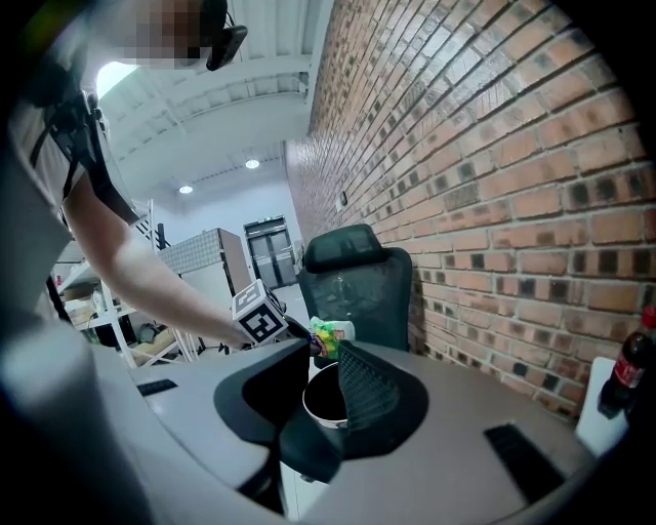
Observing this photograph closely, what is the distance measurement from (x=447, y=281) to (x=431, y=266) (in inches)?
3.34

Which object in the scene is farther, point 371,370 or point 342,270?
point 342,270

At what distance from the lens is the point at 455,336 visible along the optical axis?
436mm

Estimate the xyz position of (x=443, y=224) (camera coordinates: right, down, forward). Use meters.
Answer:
(0.374, -0.118, 0.420)

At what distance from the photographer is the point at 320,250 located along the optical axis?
702 mm

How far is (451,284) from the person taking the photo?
0.44 m

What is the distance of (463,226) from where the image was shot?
0.35m

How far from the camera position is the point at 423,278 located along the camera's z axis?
563mm

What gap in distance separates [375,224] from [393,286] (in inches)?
14.89

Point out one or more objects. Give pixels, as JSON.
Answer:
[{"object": "bin", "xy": [323, 404]}]

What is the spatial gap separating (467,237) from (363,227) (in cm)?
37.1

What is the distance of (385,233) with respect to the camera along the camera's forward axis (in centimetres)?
73.8

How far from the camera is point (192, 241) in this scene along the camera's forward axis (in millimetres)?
2076

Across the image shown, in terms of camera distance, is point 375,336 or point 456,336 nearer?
point 456,336

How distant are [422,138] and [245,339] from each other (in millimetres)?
719

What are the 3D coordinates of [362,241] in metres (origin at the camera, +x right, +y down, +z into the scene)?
(0.146, -0.079, 0.611)

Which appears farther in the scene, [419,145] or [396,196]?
[396,196]

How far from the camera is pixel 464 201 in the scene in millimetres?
330
